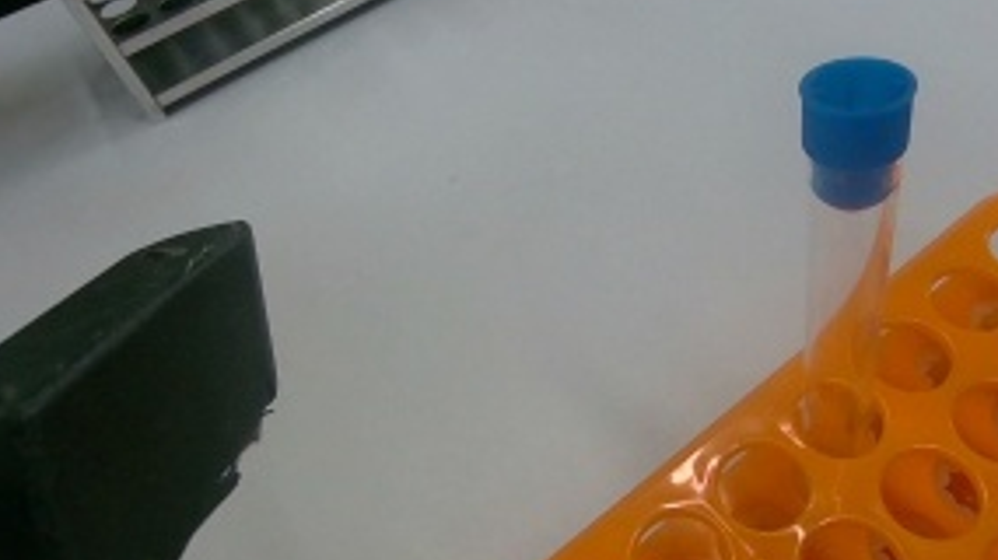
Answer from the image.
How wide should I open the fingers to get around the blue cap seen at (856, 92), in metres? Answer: 0.015
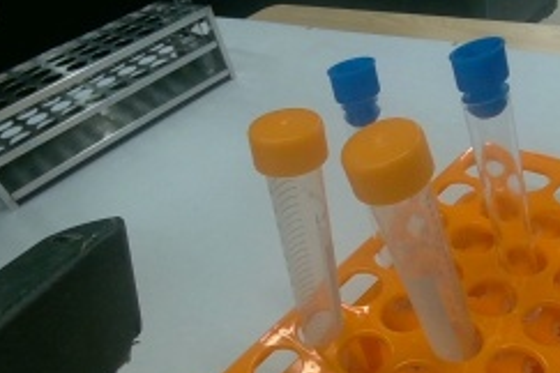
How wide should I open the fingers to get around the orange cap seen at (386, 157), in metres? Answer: 0.019
